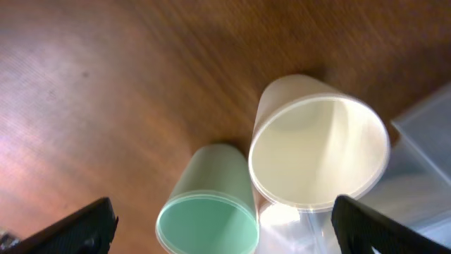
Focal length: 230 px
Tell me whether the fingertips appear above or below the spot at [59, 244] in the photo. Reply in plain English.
The fingertips appear above the spot at [59, 244] in the photo.
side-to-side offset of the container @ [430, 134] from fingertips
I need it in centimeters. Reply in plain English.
The lateral move that lines the hand up with the container @ [430, 134] is 18.0 cm to the right.
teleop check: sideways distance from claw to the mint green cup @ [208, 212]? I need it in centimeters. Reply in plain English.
The left/right displacement of the mint green cup @ [208, 212] relative to the tool tip is 1.7 cm to the left.
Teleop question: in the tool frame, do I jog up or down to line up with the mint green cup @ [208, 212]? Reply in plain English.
In the gripper's frame, pointing straight at the mint green cup @ [208, 212] requires the gripper to move down.
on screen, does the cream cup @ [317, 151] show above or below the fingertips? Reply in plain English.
In the picture, the cream cup @ [317, 151] is above the fingertips.
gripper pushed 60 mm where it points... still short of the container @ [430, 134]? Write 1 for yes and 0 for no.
1
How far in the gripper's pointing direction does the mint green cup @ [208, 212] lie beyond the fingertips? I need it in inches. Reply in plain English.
The along-axis distance from the fingertips to the mint green cup @ [208, 212] works out to 3.4 in.
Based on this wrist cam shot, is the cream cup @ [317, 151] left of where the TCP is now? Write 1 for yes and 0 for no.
0
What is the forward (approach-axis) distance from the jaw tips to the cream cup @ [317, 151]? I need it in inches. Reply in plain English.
To be level with the cream cup @ [317, 151], the gripper must still advance 3.3 in.
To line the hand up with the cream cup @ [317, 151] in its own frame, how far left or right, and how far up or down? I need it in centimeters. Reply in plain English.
To line the gripper up with the cream cup @ [317, 151] in its own frame, it should move 7.3 cm to the right and 2.5 cm down.
